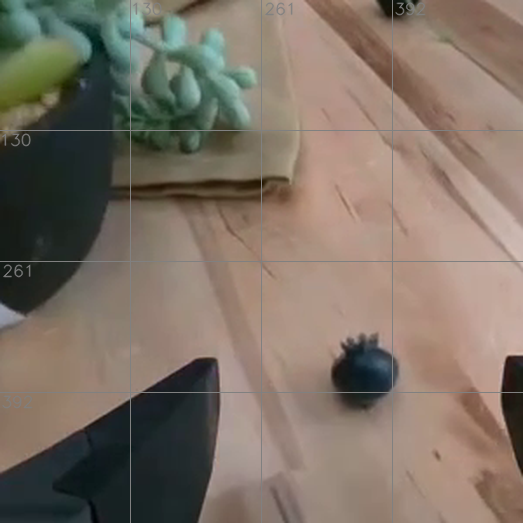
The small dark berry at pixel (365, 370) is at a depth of 13 centimeters.
